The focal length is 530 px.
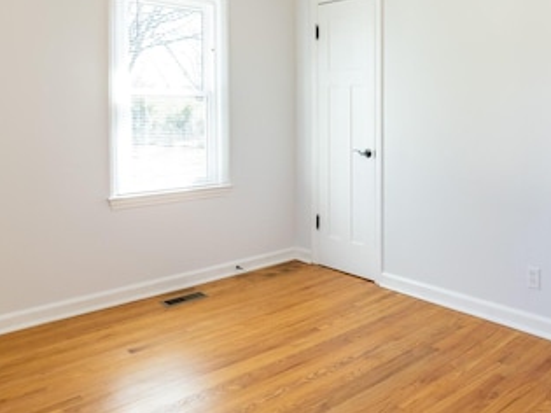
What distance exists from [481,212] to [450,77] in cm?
88

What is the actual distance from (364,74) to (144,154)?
1635 mm

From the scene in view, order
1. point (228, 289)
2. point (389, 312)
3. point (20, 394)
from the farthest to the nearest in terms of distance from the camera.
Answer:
point (228, 289) → point (389, 312) → point (20, 394)

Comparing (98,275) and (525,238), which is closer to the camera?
(525,238)

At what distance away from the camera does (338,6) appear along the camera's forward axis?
3972 millimetres

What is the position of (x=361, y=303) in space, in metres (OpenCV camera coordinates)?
(0.58, 0.64, 3.56)

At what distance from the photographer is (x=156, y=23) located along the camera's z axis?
3808 millimetres

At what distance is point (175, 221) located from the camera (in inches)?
159

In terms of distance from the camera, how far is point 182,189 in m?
4.04

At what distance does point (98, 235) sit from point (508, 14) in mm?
2881

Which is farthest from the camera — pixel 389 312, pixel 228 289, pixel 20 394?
pixel 228 289

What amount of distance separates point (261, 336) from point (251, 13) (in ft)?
8.04

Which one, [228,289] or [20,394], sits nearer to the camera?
[20,394]

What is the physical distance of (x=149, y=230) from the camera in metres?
3.94

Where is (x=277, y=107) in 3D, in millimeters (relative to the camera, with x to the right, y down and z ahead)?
(31, -820, 4435)

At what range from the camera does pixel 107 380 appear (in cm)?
281

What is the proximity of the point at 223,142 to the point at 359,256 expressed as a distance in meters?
1.34

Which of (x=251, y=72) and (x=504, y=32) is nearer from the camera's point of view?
(x=504, y=32)

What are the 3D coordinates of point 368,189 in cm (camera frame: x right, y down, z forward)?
(70, -13, 394)

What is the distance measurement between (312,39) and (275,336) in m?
2.37

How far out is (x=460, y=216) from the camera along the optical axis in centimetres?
326

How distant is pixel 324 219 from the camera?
4.39 metres

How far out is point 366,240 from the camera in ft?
13.1
